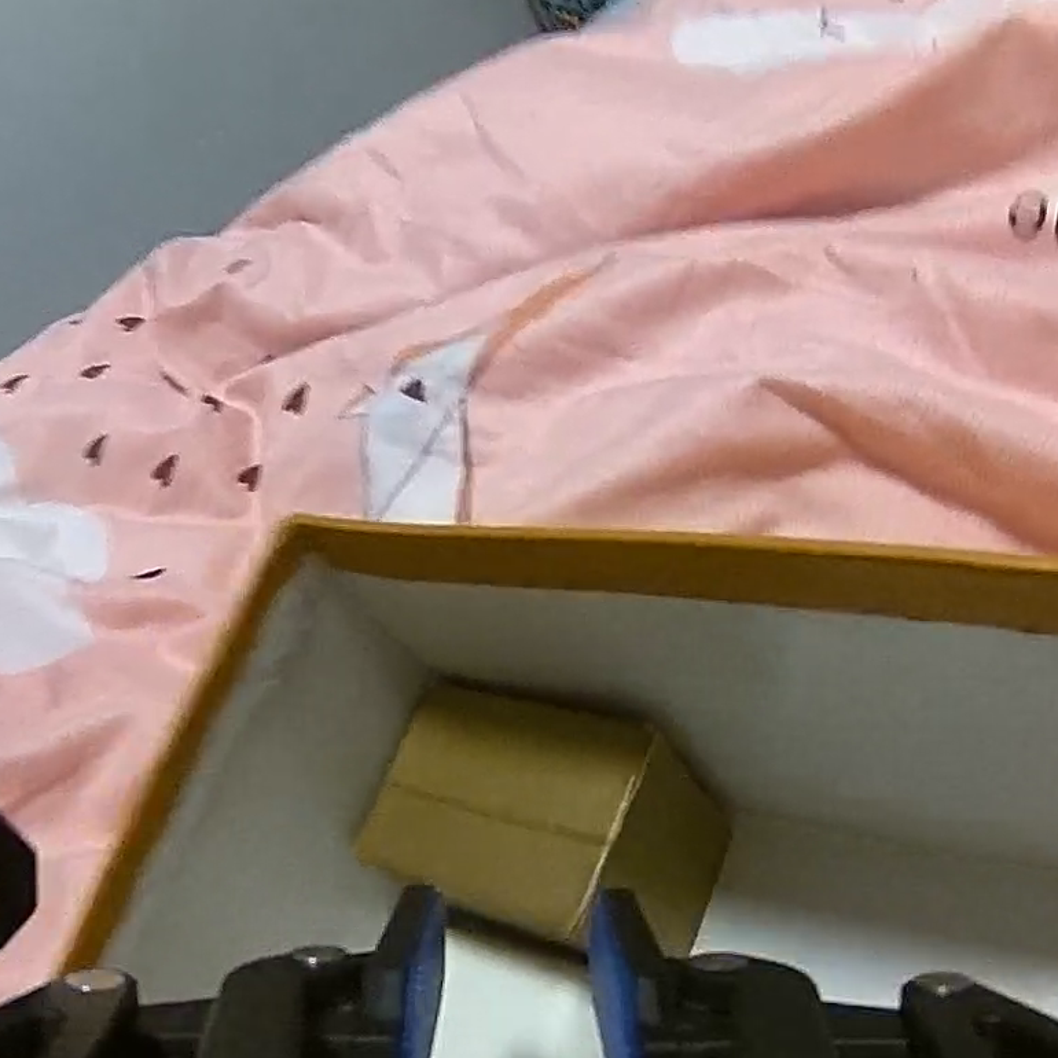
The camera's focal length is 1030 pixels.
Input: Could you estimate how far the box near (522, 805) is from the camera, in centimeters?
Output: 20.2 cm
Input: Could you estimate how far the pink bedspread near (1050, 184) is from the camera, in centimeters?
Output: 29.4 cm
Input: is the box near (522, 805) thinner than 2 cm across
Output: nope
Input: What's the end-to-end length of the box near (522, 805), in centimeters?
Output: 7.6 cm
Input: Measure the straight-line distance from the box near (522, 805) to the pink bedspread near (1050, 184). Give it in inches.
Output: 11.2 in
